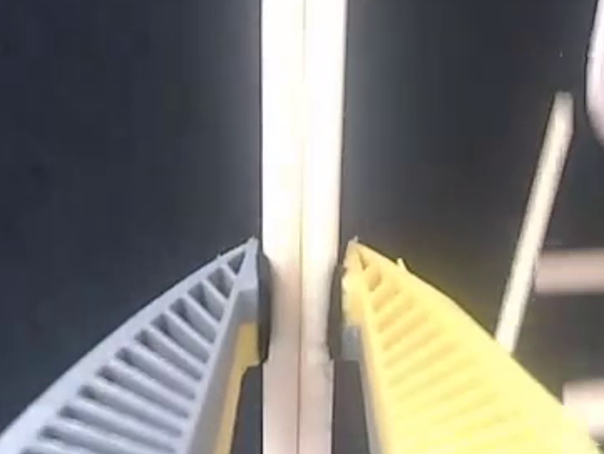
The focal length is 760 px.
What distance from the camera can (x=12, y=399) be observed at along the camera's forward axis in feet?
0.82

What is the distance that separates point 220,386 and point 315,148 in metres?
0.05

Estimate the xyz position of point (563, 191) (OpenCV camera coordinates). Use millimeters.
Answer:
(84, -11, 241)

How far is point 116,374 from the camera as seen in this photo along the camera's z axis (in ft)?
0.32

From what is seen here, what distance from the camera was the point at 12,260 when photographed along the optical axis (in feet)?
0.83

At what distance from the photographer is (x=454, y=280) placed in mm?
242

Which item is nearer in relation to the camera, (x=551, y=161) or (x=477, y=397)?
(x=477, y=397)

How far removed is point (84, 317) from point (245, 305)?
0.15 metres

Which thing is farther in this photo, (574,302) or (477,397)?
(574,302)

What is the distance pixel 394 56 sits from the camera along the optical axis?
25.1cm

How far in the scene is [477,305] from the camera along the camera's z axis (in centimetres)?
24.1

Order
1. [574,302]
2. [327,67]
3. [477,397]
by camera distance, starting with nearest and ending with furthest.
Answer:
[477,397]
[327,67]
[574,302]

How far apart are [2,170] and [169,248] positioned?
0.06 metres

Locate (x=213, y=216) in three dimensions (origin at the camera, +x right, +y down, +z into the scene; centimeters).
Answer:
(-2.9, -0.3, 25.1)

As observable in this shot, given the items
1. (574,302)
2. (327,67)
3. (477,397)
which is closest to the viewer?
(477,397)

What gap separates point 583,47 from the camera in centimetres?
24.4

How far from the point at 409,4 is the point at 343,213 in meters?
0.07

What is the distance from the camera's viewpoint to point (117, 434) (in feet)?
0.30

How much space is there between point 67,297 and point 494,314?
135 millimetres

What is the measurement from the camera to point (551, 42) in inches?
9.67

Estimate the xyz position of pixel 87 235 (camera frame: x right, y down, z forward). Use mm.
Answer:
(-69, 2, 253)

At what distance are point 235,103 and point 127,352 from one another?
0.534ft

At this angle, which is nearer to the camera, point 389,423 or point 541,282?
point 389,423
